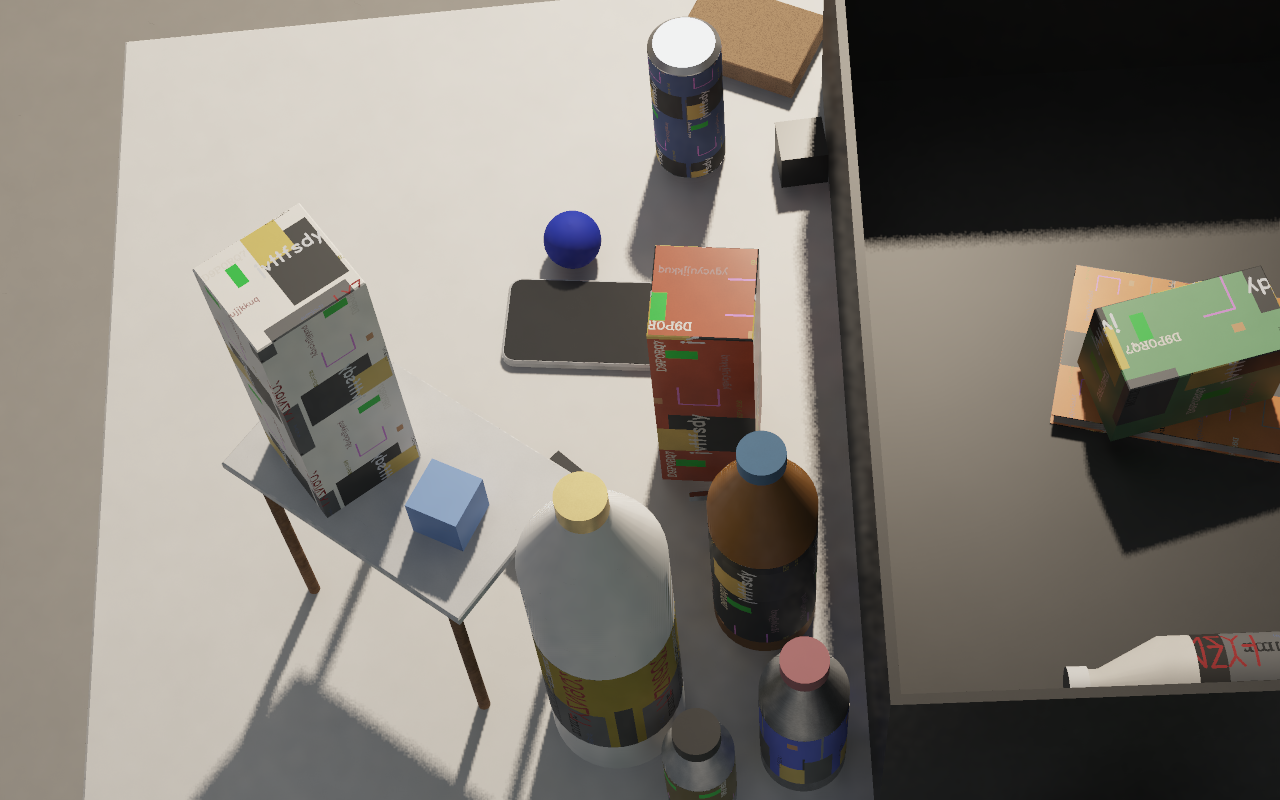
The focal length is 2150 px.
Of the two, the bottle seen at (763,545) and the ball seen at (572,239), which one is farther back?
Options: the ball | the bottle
the ball
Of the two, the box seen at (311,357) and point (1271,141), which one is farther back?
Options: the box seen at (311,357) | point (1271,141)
point (1271,141)
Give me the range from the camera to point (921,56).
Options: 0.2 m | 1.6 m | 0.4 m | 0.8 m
1.6 m
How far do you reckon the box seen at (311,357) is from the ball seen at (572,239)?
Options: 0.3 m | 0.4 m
0.4 m
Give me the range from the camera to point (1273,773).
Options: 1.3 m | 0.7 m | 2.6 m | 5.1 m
1.3 m
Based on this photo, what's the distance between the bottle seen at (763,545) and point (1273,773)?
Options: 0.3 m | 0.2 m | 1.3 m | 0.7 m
0.3 m
